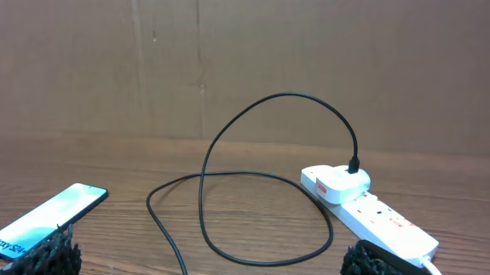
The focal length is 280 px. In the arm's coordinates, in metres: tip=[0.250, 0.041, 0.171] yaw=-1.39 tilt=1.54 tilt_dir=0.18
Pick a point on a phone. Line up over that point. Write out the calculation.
Phone: at (51, 217)
Spot straight below the gripper: below the picture
Offset right in the picture ≈ -0.243 m
Offset up in the picture ≈ 0.238 m
Picture right, in the arm's axes = (cos(yaw), sin(yaw)) = (cos(-1.39), sin(-1.39)) = (0.180, -0.984)
Picture up, in the arm's axes = (-sin(yaw), cos(yaw)) = (0.984, 0.180)
Move = offset right × picture right + offset up × picture up = -0.243 × (0.180, -0.984) + 0.238 × (0.984, 0.180) = (0.190, 0.282) m
New position = tip + move = (0.250, 0.041) + (0.190, 0.282) = (0.440, 0.323) m
Distance to move = √(0.190² + 0.282²) = 0.340 m
Lined up to begin with (within 0.02 m)? 0.340 ≥ 0.02, so no
